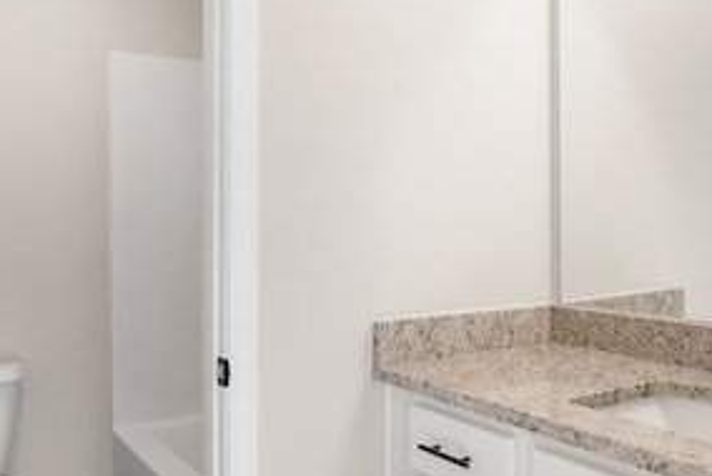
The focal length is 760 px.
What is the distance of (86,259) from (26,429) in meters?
0.62

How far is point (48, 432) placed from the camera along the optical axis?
2.92 meters

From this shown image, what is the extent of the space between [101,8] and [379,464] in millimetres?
2048

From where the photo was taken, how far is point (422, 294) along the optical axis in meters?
1.83

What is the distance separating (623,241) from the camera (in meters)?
1.91

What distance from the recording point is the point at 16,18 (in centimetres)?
282

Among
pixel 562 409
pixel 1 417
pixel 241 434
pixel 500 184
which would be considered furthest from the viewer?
pixel 1 417

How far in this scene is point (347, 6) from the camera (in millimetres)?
1709

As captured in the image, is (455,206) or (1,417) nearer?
(455,206)

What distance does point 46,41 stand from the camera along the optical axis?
2864mm

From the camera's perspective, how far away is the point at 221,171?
159 centimetres

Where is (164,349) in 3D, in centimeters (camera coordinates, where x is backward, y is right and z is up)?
(-310, -72, -43)

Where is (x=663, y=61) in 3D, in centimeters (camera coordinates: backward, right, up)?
(-182, 78, 45)

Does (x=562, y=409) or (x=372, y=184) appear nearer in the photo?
(x=562, y=409)

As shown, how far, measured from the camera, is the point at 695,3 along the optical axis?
1.72m

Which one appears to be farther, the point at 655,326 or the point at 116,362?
the point at 116,362

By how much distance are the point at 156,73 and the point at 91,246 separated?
696mm

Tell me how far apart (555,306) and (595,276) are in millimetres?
144

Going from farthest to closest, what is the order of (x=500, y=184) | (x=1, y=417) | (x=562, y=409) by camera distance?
(x=1, y=417), (x=500, y=184), (x=562, y=409)

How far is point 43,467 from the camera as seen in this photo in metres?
2.91

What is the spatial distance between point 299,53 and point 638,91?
0.87m

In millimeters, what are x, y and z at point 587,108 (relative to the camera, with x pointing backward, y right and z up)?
(-1955, 623, 346)

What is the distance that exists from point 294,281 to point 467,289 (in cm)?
47
